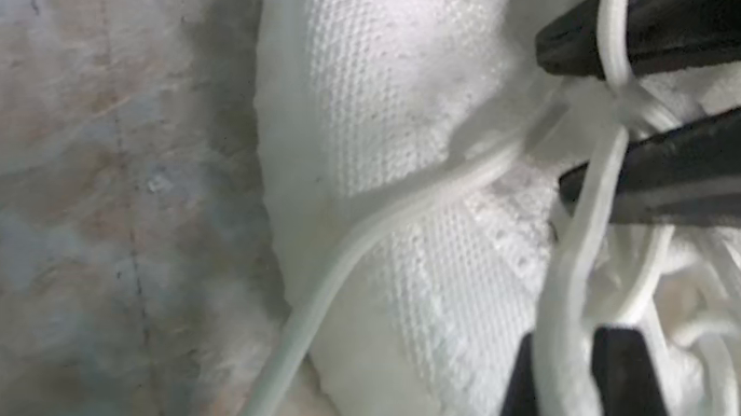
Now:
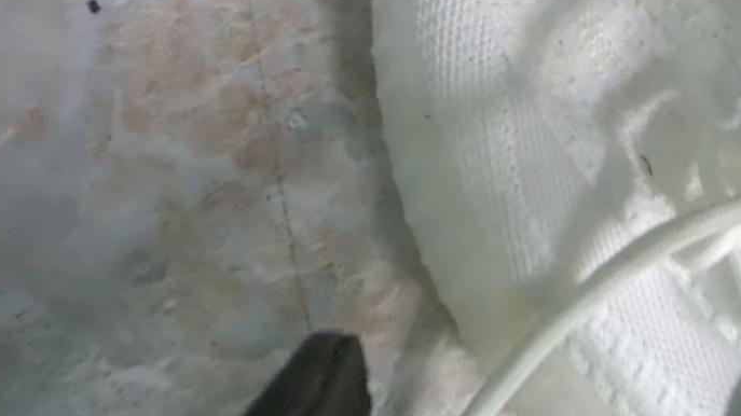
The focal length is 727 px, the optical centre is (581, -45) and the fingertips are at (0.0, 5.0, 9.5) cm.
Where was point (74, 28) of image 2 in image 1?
out of view
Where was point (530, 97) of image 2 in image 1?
[435, 158]
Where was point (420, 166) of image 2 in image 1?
[305, 235]
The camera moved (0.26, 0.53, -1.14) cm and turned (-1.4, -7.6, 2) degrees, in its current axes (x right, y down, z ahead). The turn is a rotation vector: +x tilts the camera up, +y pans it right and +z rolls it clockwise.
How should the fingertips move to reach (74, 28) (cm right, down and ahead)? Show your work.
Same point in image 1: out of view, so can't triangulate
Depth by eye: about 15.2 cm
Right of the camera = (x - centre x) * depth / focal length = (74 - 581) * 15.2 / 727 = -10.6 cm
Down from the camera = (y - centre y) * depth / focal length = (28 - (-45)) * 15.2 / 727 = 1.5 cm
Offset = (right, down, depth) - fingertips = (-10.6, 1.5, 15.2) - (0.0, 5.0, 9.5) = (-10.6, -3.5, 5.7) cm
If I closed now, would that point be between the fingertips? no
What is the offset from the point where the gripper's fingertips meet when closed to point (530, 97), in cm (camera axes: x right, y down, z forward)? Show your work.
Same point in image 1: (435, 158)
Lens distortion: small
Corrected for the turn = (435, 158) rotated by (1.4, 7.6, -2) degrees = (541, 139)
Shift in y = 139 - 97 = 42 px
Pixels from centre = 139 - (-45) = 184 px
Depth = (focal length * move down - pixels from centre * move ahead) / shift = (727 * 0.53 - 184 * (-1.14)) / 42 = (385.31 - (-209.76)) / 42 = 595.07 / 42 = 14.2 cm
Right of the camera: about -1.0 cm
Down from the camera: about 2.6 cm
Offset = (right, down, depth) - fingertips = (-1.0, 2.6, 14.2) - (0.0, 5.0, 9.5) = (-1.0, -2.4, 4.7) cm
If I closed now, would that point be between the fingertips? no
